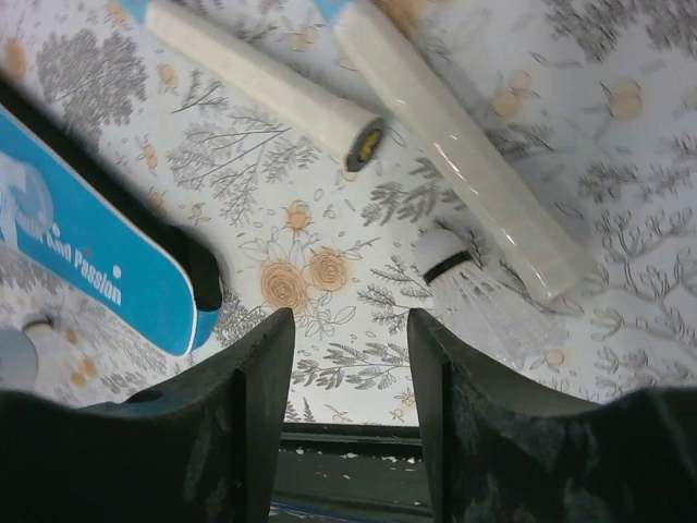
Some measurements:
Operator: fingertips to the small white shuttlecock, forward component along the approach axis only? Roughly is fine. Answer in a sentence.
Robot: The forward distance from the fingertips along the gripper's axis to the small white shuttlecock is 31 millimeters.
Operator: Within 40 millimeters, is the end effector aimed at the small white shuttlecock?
Robot: no
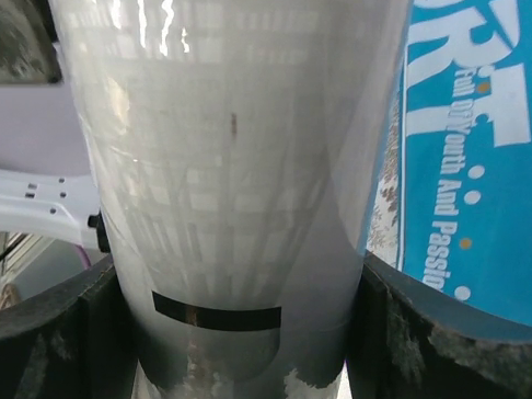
Operator: fingertips to the blue cover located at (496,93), forward component along the approach axis only? Roughly is fine. Answer in a sentence.
Robot: The forward distance from the fingertips along the gripper's axis to the blue cover is 220 millimeters.
